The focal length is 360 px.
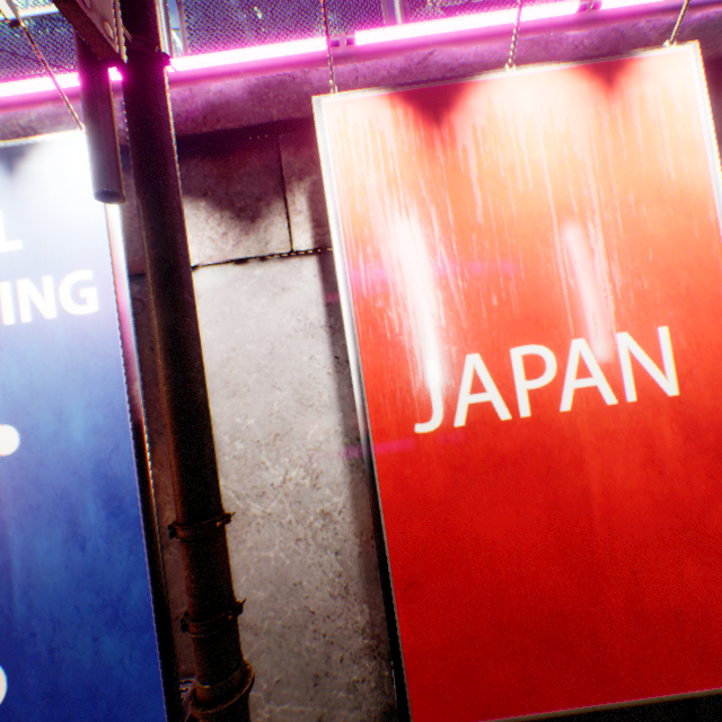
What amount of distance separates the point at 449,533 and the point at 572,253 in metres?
2.08

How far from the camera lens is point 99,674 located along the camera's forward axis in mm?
2410

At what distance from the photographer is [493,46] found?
118 inches

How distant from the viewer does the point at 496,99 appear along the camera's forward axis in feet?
8.21

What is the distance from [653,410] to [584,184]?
1606 mm

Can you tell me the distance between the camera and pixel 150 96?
1722mm

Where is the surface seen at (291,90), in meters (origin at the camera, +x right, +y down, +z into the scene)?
(-0.58, -2.24, 2.99)

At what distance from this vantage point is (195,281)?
316cm

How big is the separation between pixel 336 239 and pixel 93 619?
305 cm

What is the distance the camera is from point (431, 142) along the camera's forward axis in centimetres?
250

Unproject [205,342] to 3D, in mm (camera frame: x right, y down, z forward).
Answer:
(-1347, -162, 3135)

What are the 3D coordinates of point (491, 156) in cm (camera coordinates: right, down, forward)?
(90, -141, 249)

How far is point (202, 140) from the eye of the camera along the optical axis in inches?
122

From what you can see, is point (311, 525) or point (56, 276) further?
point (311, 525)

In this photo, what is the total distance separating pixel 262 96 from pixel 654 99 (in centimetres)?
292

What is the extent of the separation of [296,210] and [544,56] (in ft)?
7.91

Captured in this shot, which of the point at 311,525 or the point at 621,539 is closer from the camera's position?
the point at 621,539

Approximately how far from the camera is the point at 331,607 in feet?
10.1

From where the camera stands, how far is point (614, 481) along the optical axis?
2.42m

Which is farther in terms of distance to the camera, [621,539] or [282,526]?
[282,526]

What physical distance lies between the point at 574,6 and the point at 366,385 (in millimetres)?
4032
